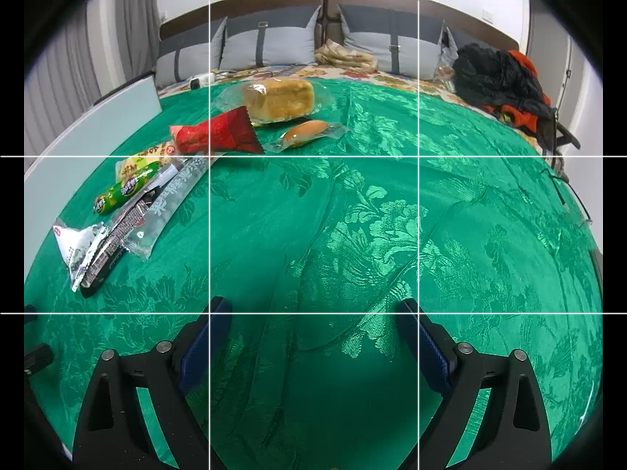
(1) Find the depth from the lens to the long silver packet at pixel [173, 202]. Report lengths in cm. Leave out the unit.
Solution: 15.4
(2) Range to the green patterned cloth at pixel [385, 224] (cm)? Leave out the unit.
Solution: 15.0
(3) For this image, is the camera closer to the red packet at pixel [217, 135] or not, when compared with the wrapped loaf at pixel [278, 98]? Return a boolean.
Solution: True
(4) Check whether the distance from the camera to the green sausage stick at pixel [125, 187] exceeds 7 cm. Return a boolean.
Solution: True
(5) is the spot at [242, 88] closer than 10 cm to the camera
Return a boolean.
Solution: False
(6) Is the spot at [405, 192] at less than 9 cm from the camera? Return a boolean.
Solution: False
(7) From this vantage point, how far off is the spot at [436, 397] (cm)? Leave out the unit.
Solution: 8.1
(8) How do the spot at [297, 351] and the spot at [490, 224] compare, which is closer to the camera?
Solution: spot at [297, 351]
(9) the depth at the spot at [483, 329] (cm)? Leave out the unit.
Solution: 10.1
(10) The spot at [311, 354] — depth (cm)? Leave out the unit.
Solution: 10.1
